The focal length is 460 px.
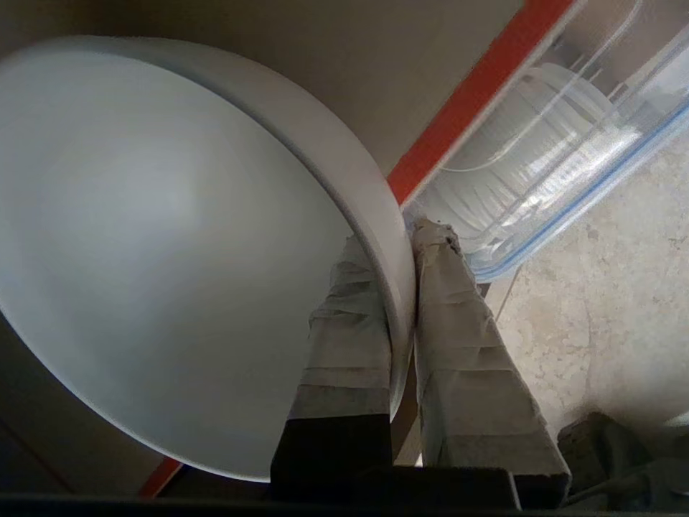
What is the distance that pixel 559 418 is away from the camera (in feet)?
2.257

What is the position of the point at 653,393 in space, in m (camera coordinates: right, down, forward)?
(0.423, 0.185, 0.607)

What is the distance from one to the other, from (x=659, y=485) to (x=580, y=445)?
0.544 ft

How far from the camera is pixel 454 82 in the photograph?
0.425 feet

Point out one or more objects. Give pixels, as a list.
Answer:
- clear box [566, 151]

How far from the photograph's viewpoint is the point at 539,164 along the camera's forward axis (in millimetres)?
305

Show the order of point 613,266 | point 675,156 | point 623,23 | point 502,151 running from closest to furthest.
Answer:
point 623,23
point 502,151
point 675,156
point 613,266

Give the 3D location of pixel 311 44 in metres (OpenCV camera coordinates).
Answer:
(-0.010, -0.065, 0.141)

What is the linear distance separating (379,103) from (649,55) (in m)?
0.216

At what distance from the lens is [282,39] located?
14.4cm

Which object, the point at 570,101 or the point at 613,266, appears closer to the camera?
the point at 570,101

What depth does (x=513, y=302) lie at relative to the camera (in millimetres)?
649

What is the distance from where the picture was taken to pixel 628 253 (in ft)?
1.813

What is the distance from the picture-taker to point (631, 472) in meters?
0.490

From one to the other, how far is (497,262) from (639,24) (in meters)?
0.171

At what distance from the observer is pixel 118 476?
0.315m

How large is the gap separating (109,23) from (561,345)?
649 millimetres

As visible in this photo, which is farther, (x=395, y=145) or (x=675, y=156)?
(x=675, y=156)
